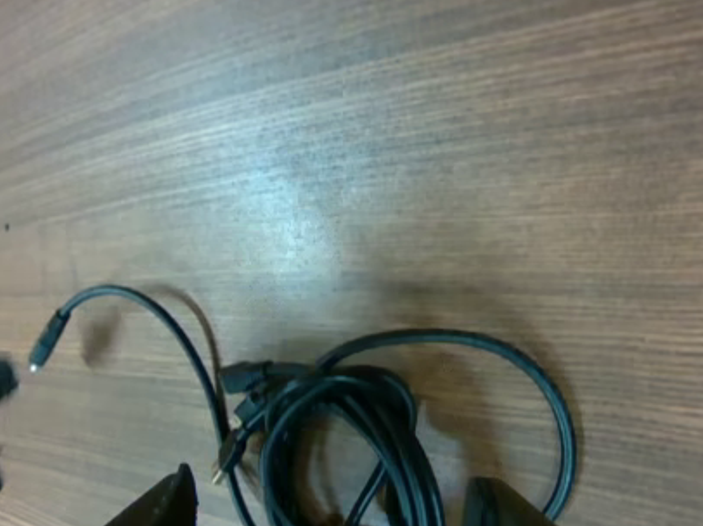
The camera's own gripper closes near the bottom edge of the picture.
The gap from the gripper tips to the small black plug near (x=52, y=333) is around 347 mm.
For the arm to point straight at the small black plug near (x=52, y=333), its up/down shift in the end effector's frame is 110 mm down.
